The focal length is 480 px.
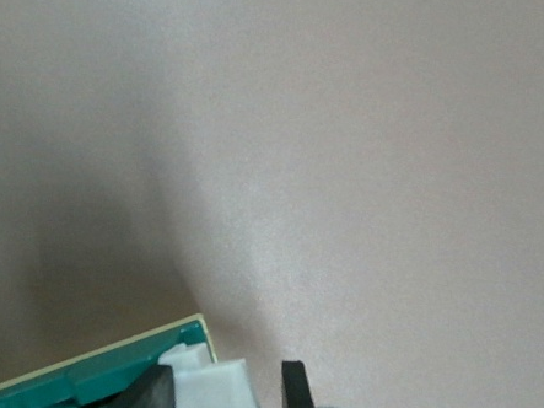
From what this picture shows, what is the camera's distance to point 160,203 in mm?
208

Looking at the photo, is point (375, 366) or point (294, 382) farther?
point (375, 366)

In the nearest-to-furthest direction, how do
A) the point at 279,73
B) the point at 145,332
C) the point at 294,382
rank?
the point at 294,382 < the point at 145,332 < the point at 279,73

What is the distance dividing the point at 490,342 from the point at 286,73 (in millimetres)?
161

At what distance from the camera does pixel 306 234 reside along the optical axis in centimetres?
21.8

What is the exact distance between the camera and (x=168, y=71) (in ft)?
0.701

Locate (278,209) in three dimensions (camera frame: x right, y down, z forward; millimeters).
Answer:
(3, 3, 217)

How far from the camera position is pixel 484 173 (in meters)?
0.237

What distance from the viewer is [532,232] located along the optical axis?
0.783 ft

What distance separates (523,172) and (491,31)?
7.3 centimetres

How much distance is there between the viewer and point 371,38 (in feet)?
0.762

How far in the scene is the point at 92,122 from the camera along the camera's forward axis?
206 millimetres

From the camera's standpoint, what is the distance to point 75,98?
0.674 ft

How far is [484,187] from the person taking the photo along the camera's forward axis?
0.236m

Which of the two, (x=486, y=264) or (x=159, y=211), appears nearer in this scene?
(x=159, y=211)

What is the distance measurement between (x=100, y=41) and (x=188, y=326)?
0.130m

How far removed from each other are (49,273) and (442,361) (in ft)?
0.601

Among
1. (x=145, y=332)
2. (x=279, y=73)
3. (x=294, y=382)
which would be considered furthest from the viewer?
(x=279, y=73)

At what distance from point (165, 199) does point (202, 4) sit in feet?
0.300

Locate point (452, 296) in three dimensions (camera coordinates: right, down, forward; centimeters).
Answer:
(8.6, 4.4, 22.8)

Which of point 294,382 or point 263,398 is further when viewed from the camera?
point 263,398

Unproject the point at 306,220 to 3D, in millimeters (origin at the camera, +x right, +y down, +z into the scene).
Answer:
(16, 8, 219)

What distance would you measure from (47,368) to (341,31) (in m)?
0.200
